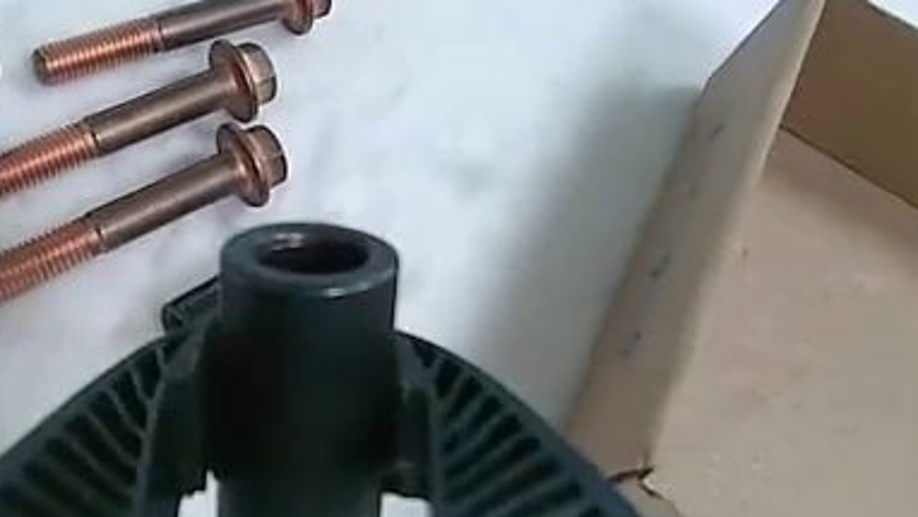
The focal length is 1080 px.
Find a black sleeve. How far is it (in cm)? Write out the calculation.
Pixel: (306, 434)
Edge pixels: (204, 407), (403, 401)
Size in pixels = sqrt((403 - 204)**2 + (407 - 401)**2) = 199 px
Real size ~ 2.3 cm
Depth = focal length * real size / size in pixels = 1080 * 2.3 / 199 = 12.5 cm
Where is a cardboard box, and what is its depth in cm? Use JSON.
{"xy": [714, 217], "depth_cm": 24.3}
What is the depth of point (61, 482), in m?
0.102
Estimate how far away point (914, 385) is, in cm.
28.4
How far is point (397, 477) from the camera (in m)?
0.128
